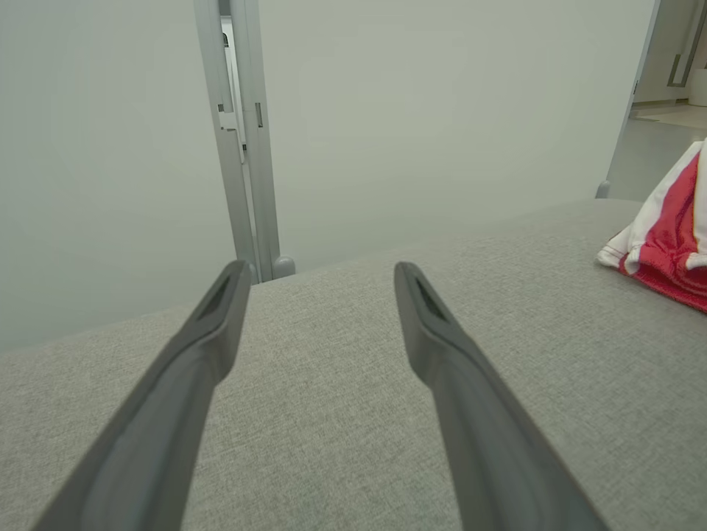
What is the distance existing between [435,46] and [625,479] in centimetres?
64.5

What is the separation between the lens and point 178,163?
1.651ft

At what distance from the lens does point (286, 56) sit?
508mm

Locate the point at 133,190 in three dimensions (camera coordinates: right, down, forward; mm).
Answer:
(-319, -109, 487)

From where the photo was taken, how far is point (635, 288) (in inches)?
12.67

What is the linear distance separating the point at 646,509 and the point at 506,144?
0.757 m

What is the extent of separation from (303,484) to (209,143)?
489 mm

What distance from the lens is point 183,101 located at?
0.473m

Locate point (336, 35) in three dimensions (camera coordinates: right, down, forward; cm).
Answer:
(-2.4, -34.7, 52.9)

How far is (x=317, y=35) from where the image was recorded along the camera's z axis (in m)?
0.517

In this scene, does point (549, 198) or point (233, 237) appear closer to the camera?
point (233, 237)

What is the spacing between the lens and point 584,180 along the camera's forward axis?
990 mm

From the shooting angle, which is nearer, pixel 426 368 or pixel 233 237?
pixel 426 368

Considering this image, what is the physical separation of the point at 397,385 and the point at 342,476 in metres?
0.064

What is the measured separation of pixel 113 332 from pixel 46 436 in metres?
0.098

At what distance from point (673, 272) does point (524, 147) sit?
59.7 cm

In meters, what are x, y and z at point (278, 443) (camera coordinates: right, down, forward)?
(-0.038, 0.090, 0.181)

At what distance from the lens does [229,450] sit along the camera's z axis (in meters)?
0.176

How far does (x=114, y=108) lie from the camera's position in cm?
43.4

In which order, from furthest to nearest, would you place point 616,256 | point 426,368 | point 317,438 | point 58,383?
1. point 616,256
2. point 58,383
3. point 317,438
4. point 426,368

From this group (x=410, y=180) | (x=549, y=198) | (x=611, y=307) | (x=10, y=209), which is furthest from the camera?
(x=549, y=198)

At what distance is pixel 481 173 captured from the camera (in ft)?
2.618

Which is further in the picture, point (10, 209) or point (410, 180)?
point (410, 180)
